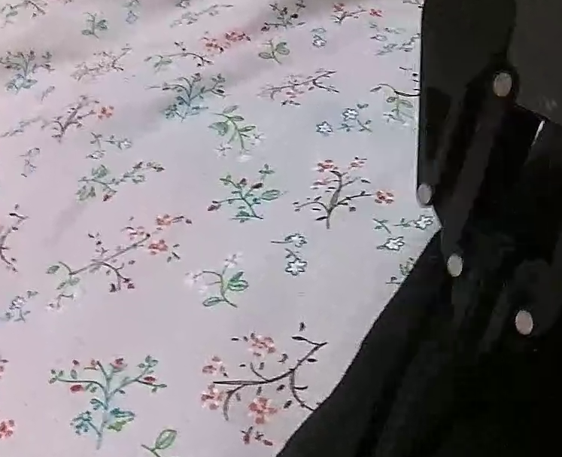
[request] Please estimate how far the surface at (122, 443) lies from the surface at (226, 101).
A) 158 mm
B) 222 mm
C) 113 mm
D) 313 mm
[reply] B) 222 mm
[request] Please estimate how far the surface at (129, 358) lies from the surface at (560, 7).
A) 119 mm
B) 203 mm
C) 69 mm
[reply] B) 203 mm
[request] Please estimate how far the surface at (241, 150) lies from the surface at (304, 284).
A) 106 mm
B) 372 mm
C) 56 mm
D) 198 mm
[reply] A) 106 mm
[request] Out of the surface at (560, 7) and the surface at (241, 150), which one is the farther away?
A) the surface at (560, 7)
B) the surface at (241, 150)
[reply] B) the surface at (241, 150)
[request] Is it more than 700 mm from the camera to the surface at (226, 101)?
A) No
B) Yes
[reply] A) No
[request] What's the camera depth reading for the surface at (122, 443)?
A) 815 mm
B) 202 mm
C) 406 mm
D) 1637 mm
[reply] B) 202 mm
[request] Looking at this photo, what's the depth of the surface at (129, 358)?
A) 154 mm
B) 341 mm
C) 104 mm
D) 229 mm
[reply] D) 229 mm
